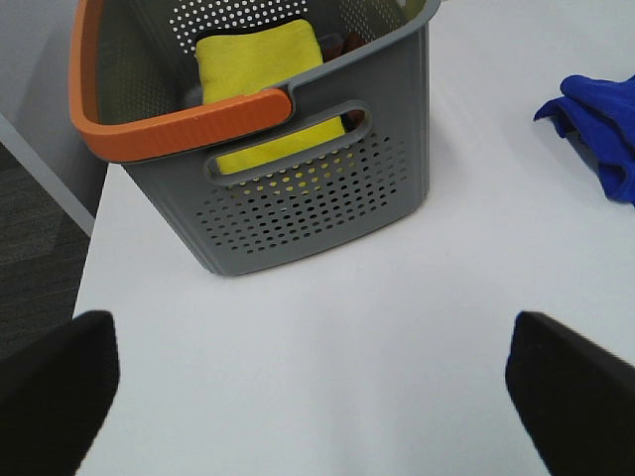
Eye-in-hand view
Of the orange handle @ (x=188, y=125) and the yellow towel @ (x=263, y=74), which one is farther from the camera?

the yellow towel

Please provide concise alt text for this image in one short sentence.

A grey perforated basket holding yellow fabric stands on a white surface, with a blue cloth to the right and two dark gripper fingers in the foreground.

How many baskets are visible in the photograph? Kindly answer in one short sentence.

There is one basket visible.

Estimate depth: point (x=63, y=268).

160.8 cm

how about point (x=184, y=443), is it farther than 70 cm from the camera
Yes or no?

no

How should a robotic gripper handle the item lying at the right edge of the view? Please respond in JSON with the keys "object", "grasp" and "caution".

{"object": "blue cloth", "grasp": "Pinch a raised fold between the two fingers and lift slowly.", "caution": "The material appears soft and may unfold or drape when lifted; part of it lies outside the view."}

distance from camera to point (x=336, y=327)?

39.1 cm

